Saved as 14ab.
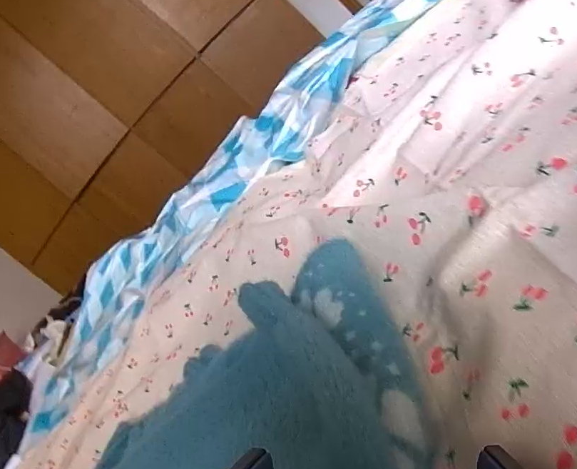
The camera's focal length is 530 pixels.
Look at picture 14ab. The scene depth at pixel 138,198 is 2254 mm.
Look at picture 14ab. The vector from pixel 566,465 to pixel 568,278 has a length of 62 mm.
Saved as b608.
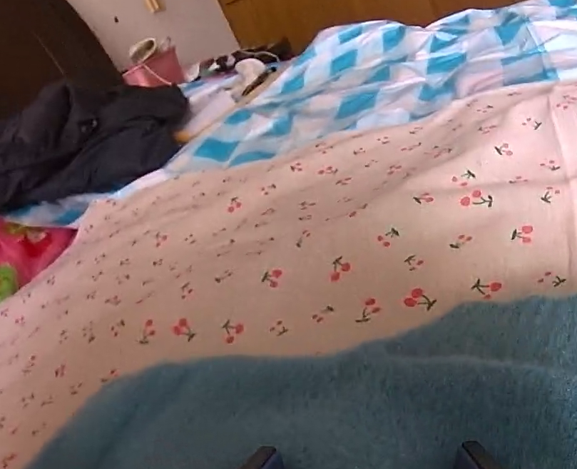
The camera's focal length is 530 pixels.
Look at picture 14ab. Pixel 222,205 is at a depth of 699 mm.
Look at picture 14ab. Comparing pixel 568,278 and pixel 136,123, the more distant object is pixel 136,123.
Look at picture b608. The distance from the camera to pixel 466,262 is 265 mm.
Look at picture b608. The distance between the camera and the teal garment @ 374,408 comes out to 146 mm.
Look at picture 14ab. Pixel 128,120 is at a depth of 2140 mm.
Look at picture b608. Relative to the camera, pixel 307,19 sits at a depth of 2083 mm.
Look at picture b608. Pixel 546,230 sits 256 mm from the camera.
